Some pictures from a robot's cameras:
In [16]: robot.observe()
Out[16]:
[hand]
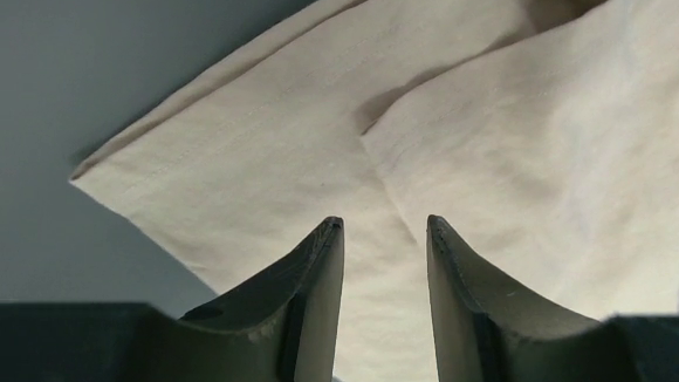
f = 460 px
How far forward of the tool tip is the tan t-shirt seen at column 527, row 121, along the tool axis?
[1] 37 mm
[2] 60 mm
[2] 60 mm
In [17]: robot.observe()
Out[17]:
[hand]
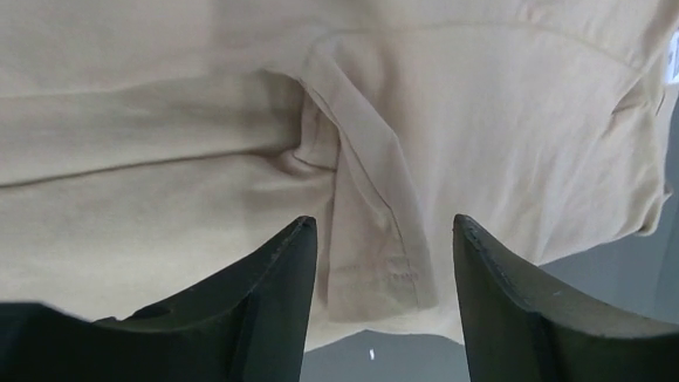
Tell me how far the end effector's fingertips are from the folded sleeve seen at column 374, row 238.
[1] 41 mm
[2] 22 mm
[2] 22 mm
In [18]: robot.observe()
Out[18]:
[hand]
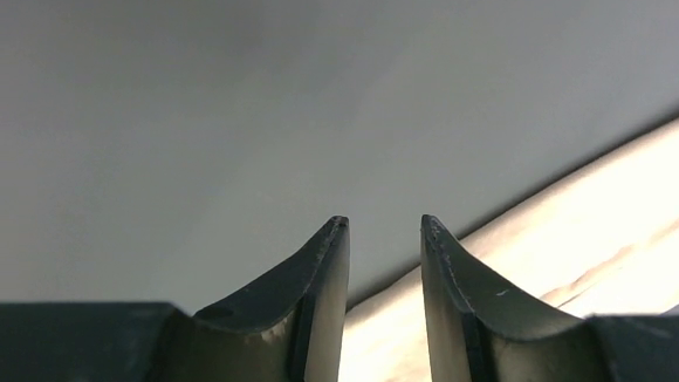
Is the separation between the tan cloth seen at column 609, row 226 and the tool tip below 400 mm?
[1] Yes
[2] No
[1] Yes
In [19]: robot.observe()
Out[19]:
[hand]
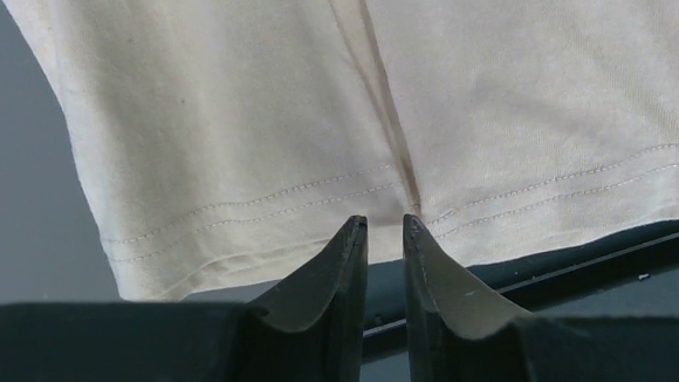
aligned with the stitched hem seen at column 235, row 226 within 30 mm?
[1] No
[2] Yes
[1] No
